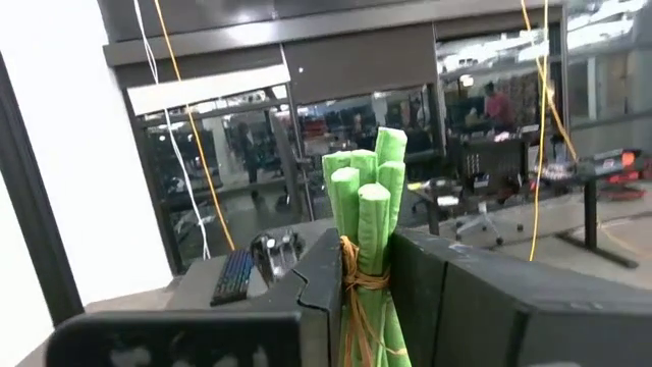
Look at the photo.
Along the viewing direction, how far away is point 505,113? 373 cm
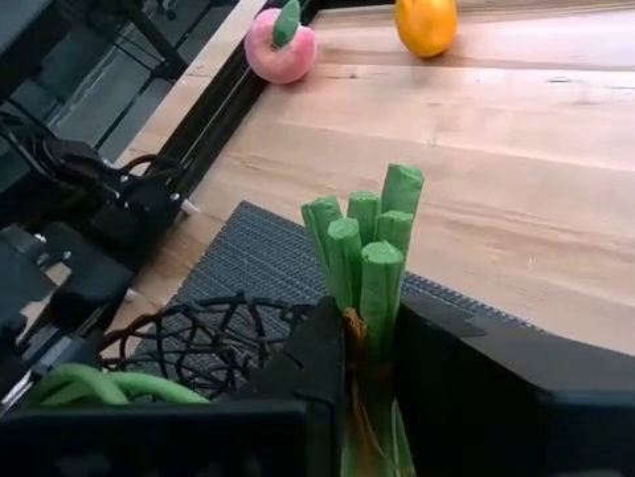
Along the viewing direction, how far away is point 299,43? 45 cm
